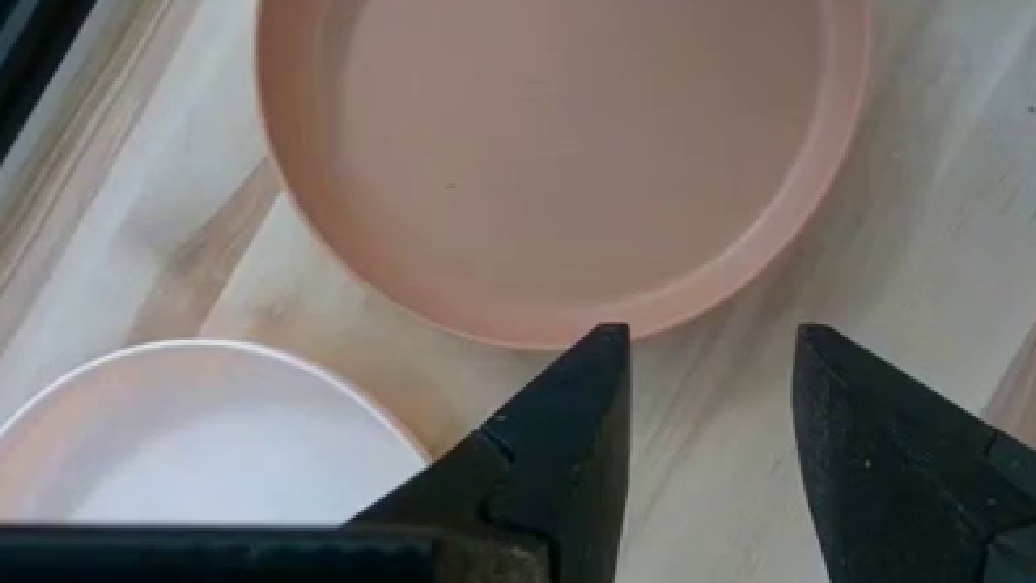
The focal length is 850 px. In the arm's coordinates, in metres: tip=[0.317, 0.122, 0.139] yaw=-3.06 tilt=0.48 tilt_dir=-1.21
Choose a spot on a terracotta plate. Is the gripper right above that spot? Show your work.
Terracotta plate: at (563, 14)
Going straight down, the gripper lands at: (754, 335)
Error right in the image ~ -0.058 m
Error up in the image ~ 0.101 m
Image right, in the arm's axes = (cos(yaw), sin(yaw)) = (cos(-3.06), sin(-3.06)) = (-0.997, -0.082)
Image up, in the arm's axes = (-sin(yaw), cos(yaw)) = (0.082, -0.997)
Move = error right * image right + error up * image up = -0.058 * (-0.997, -0.082) + 0.101 * (0.082, -0.997) = (0.066, -0.096) m
Goal = tip + move = (0.317, 0.122) + (0.066, -0.096) = (0.383, 0.026) m
Length of the move = sqrt(0.066**2 + (-0.096)**2) = 0.116 m
Lined up (within 0.02 m)? 0.116 >= 0.02, so no
